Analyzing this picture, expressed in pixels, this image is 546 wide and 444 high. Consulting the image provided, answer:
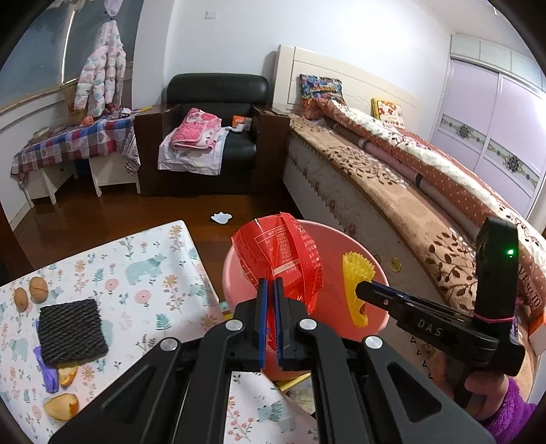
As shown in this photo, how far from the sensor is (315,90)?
1371 mm

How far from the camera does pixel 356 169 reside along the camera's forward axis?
2.268 ft

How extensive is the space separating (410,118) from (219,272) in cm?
254.8

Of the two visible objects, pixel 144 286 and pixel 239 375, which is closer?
pixel 239 375

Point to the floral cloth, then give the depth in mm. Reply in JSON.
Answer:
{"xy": [136, 273], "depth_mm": 248}

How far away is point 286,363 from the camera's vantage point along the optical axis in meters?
0.065

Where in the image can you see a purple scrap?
[46, 370]

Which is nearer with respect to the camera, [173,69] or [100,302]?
[100,302]

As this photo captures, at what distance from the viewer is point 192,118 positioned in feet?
3.785

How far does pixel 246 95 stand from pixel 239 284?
5.183 ft

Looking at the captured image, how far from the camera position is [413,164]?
0.643 m

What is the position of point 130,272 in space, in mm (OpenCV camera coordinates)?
(-200, 58, 246)

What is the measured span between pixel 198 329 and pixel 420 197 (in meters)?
0.727

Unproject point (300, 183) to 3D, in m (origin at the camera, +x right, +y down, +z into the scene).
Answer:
(0.155, -0.253, 1.092)

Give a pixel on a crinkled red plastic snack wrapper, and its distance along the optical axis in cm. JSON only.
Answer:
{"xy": [278, 259], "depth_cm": 13.2}

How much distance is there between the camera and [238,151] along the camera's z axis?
3.707 feet

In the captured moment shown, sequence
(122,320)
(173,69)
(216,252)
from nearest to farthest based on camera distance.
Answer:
1. (122,320)
2. (216,252)
3. (173,69)

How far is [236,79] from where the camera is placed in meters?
1.313

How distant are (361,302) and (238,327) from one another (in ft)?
0.557

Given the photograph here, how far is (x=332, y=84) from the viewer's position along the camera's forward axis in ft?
4.540
